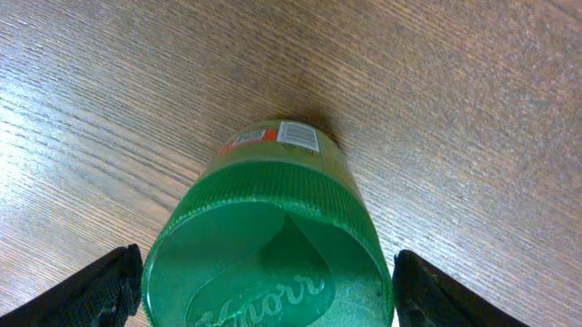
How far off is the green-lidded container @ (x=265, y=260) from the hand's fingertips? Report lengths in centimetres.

2.0 centimetres

